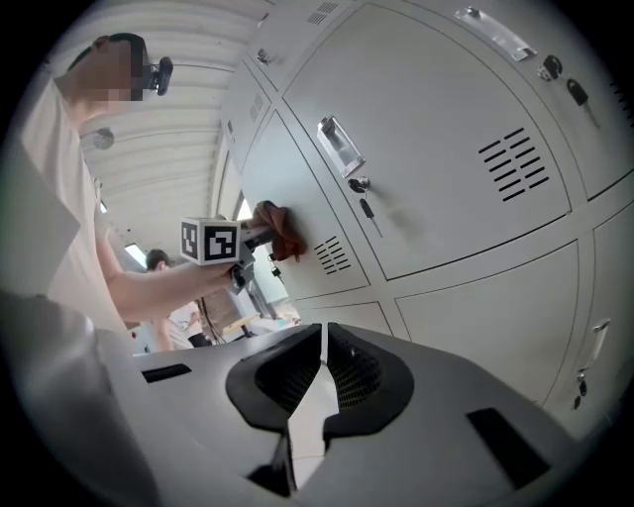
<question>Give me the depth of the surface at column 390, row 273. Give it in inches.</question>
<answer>8.0 inches, roughly.</answer>
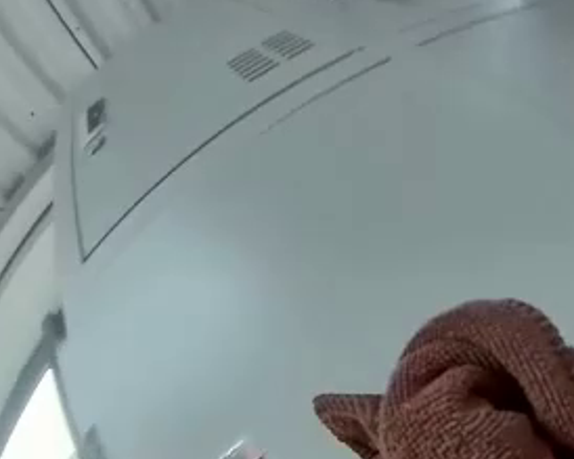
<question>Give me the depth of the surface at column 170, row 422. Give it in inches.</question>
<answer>5.6 inches, roughly.</answer>
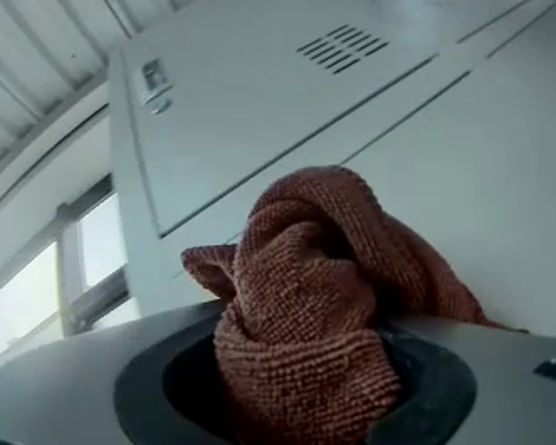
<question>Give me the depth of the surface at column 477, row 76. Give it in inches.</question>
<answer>5.6 inches, roughly.</answer>
